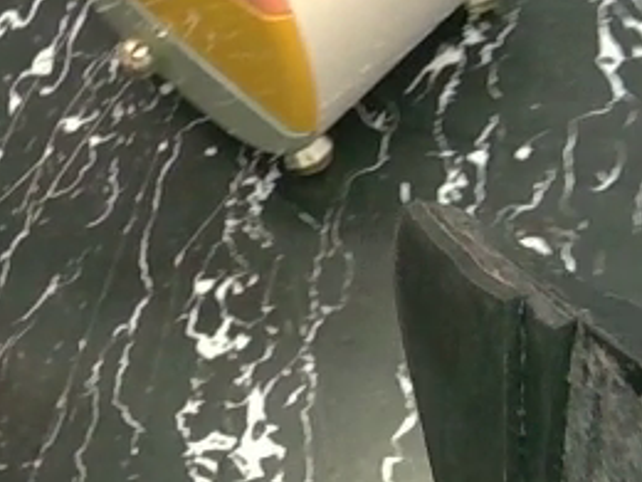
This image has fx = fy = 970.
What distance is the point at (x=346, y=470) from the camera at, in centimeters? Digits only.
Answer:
44.0
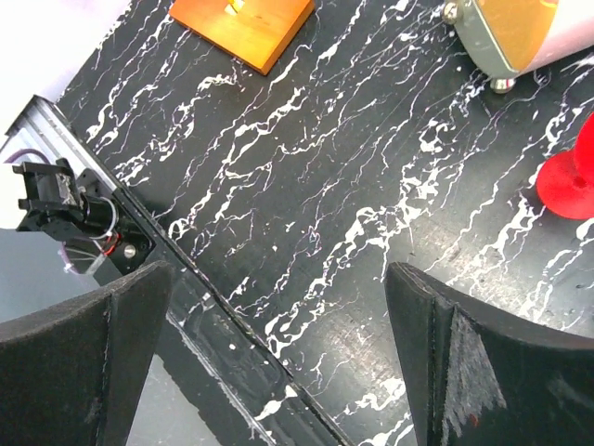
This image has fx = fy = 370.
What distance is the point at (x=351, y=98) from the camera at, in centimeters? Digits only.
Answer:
47.4
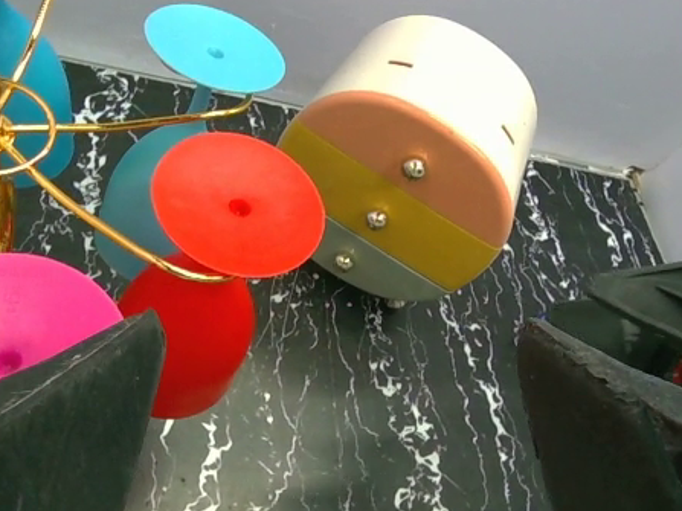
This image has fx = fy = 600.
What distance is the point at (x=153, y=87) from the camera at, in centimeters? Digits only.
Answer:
72.0
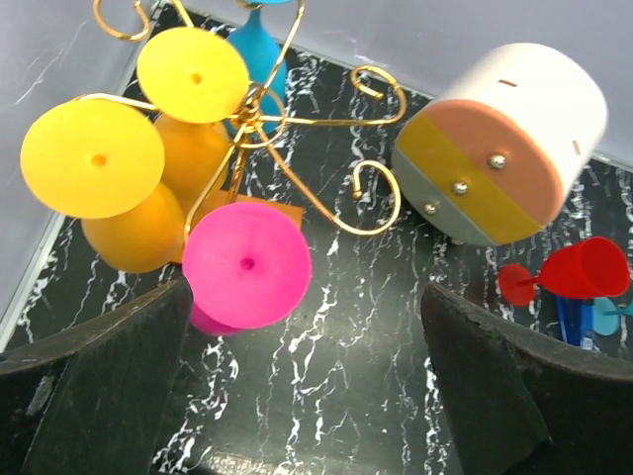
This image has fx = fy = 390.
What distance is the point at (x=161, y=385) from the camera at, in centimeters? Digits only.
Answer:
12.1
